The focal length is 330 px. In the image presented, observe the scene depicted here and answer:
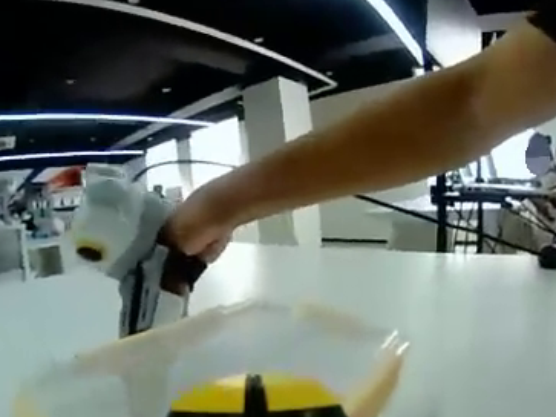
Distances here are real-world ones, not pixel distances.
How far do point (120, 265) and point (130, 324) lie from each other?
50 mm

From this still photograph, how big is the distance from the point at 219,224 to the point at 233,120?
19.220ft

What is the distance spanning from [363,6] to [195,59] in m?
2.195

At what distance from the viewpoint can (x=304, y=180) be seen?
24.9 cm

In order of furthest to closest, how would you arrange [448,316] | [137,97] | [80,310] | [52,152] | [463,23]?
[52,152], [137,97], [463,23], [80,310], [448,316]

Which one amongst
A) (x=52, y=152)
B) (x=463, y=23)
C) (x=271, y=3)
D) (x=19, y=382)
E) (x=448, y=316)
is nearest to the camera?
(x=19, y=382)

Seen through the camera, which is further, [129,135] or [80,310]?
[129,135]

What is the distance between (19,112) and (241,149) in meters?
3.893

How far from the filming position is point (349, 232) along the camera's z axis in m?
5.238

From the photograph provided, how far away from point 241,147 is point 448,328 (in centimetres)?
562.0

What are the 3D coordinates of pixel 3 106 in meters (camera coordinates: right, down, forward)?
(-3.880, -1.568, 3.222)

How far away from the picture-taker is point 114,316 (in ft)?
1.427

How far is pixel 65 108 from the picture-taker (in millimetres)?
4074

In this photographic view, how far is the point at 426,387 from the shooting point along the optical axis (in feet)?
0.718

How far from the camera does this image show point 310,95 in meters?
5.571

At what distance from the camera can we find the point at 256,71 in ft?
14.876

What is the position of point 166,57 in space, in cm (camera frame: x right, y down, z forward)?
(-135.6, -191.5, 356.4)

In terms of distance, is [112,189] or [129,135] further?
[129,135]

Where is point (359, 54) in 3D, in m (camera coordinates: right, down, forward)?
(1.234, -2.285, 4.316)

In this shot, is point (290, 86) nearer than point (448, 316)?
No

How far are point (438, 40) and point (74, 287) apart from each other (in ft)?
3.485

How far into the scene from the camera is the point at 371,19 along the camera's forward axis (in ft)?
10.870

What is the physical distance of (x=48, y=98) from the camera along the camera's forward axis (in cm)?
358.7
